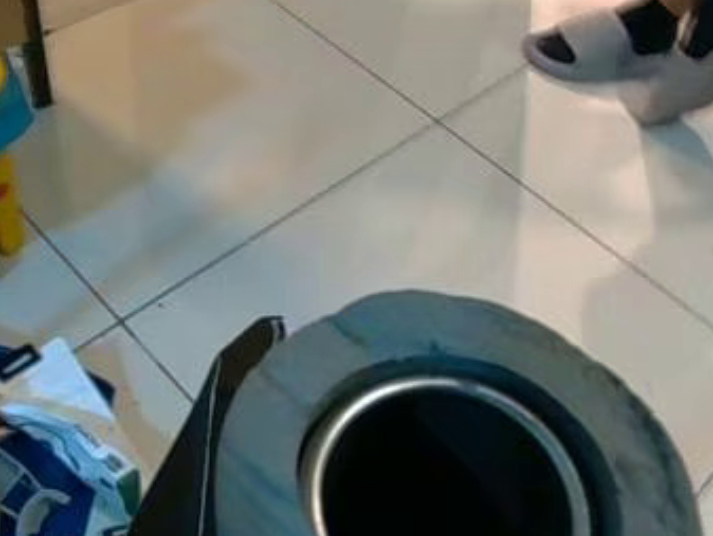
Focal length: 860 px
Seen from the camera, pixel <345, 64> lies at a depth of 135.4 cm.
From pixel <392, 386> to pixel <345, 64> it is 133.1 cm.
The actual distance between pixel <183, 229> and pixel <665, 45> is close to 86.7 cm.
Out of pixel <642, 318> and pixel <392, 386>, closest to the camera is pixel <392, 386>.
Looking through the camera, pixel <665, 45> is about 143.0 cm away.
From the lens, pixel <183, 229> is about 109.2 cm away.
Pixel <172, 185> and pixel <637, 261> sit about 65.0 cm from each other.
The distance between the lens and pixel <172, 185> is 113.2 cm.
